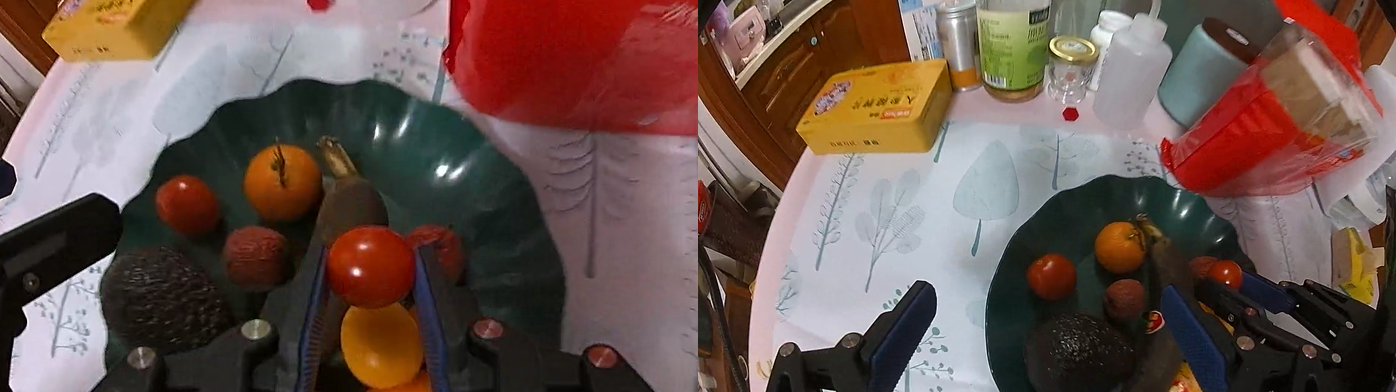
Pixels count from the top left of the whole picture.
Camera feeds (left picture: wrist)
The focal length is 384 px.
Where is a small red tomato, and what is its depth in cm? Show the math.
Pixel: (370, 266)
Endpoints: (326, 267), (415, 267)
Size in pixels = 415 − 326 = 89 px
True size ≈ 2.6 cm
Distance = focal length × true size ÷ size in pixels = 384 × 2.6 ÷ 89 = 11.2 cm
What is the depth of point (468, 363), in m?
0.070
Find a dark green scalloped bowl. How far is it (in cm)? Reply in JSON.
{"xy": [520, 227], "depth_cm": 16.2}
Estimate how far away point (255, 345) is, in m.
0.071
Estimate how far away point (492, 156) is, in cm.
17.6
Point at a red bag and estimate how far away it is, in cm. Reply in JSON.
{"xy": [620, 7], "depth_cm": 10.2}
